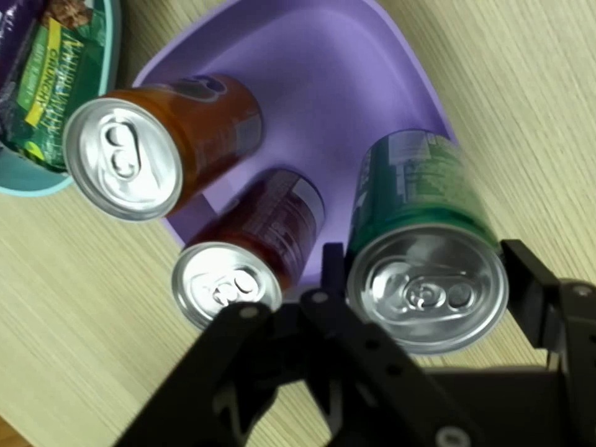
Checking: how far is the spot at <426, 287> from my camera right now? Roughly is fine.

About 14 centimeters

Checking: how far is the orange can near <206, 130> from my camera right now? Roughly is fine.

About 21 centimeters

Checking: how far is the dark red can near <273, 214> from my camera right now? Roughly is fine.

About 23 centimeters

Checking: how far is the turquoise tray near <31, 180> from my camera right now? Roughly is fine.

About 32 centimeters

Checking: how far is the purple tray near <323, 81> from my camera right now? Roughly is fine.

About 27 centimeters

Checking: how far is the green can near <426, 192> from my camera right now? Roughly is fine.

About 15 centimeters

